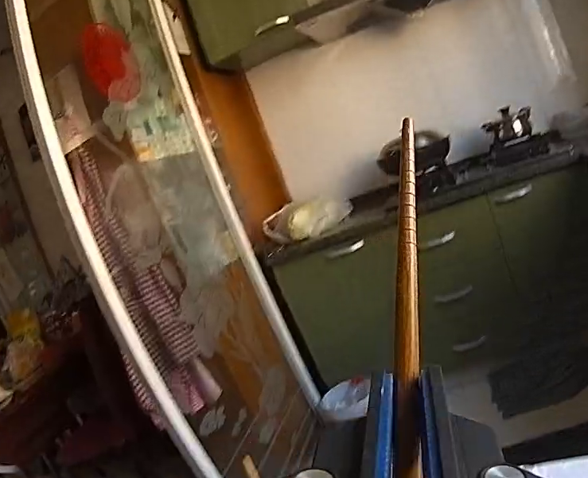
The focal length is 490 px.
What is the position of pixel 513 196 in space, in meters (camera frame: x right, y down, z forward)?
(0.774, -0.161, 1.619)

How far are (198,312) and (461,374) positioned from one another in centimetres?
110.1

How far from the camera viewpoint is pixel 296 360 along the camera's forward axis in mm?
1912

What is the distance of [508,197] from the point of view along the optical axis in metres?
1.627

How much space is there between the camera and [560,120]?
1923 millimetres

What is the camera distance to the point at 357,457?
8.8 centimetres

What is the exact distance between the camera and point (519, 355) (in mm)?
1773

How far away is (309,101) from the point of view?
7.522ft

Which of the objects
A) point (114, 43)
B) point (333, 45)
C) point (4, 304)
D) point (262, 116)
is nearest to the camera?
point (114, 43)

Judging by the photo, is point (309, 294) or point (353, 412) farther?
point (309, 294)

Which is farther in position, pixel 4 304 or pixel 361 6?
pixel 4 304

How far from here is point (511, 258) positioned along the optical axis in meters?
1.678

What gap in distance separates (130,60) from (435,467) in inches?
65.68

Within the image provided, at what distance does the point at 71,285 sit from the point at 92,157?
5.143 feet

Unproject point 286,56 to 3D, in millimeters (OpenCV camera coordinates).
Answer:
(-62, -878, 2273)

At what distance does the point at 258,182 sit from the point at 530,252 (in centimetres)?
119.1

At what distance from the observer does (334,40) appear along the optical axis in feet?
7.190
